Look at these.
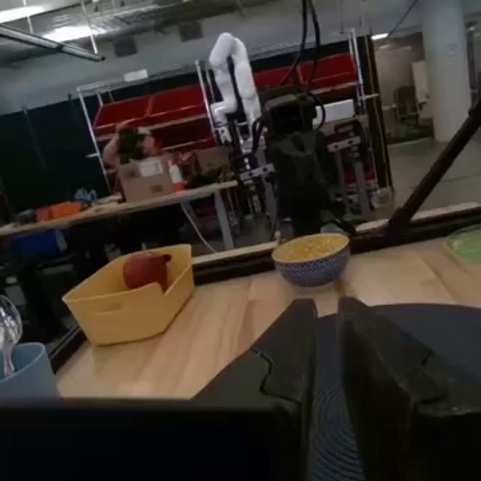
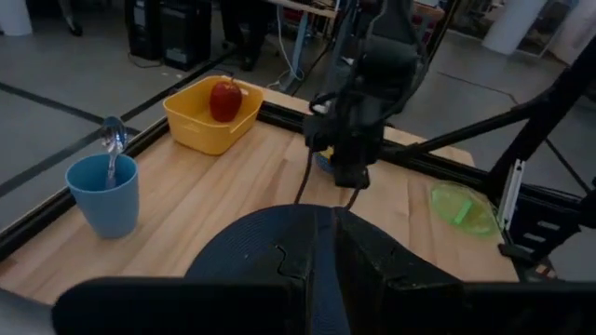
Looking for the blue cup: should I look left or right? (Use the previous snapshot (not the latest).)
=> left
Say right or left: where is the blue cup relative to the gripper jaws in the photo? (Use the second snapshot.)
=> left
